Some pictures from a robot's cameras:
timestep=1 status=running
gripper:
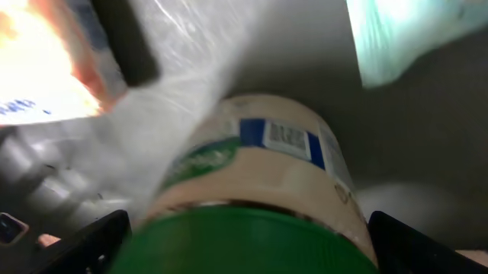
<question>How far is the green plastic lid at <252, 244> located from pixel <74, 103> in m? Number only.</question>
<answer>0.074</answer>
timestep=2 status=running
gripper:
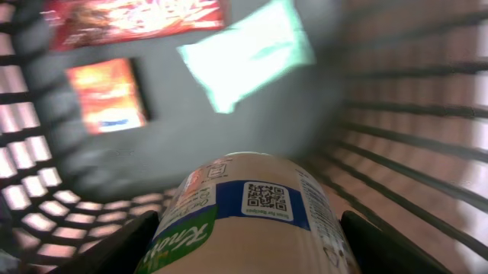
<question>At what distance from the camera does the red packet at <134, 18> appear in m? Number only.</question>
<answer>0.257</answer>
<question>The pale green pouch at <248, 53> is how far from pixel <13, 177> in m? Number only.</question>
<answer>0.258</answer>
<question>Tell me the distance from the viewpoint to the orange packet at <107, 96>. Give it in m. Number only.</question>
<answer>0.255</answer>
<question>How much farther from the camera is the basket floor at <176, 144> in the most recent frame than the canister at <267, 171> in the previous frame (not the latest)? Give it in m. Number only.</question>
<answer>0.249</answer>
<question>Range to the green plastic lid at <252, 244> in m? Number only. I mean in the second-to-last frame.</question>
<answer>0.048</answer>
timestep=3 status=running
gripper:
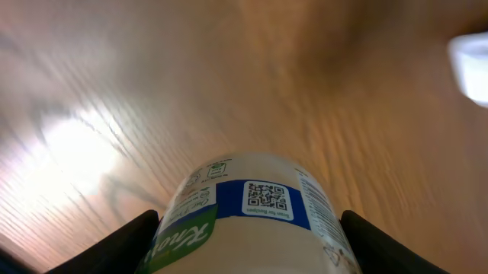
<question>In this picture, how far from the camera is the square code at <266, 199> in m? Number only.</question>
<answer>0.070</answer>
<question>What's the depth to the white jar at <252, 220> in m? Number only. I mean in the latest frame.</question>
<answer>0.063</answer>
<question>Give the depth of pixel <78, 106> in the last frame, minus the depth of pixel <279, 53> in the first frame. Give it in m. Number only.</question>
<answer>0.155</answer>
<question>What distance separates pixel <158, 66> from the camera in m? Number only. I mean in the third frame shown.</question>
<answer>0.243</answer>
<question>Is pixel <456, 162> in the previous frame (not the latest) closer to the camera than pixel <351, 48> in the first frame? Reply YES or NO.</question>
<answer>NO</answer>
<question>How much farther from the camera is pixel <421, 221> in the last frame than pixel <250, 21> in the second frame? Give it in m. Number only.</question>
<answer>0.079</answer>
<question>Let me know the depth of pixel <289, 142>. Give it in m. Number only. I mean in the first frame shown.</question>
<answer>0.071</answer>
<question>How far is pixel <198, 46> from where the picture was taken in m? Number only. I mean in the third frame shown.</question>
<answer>0.241</answer>
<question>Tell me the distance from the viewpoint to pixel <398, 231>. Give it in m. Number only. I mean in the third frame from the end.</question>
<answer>0.076</answer>
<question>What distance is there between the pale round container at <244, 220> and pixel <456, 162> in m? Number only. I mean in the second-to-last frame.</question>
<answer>0.227</answer>
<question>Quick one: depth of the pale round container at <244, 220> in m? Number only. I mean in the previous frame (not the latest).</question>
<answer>0.064</answer>
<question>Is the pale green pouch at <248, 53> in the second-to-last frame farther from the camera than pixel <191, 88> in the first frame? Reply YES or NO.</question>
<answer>YES</answer>
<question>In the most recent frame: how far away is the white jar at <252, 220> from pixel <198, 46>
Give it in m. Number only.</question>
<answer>0.215</answer>
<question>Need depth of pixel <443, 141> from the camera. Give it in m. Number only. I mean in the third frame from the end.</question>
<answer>0.099</answer>
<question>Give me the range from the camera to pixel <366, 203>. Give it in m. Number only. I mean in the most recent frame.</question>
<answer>0.338</answer>
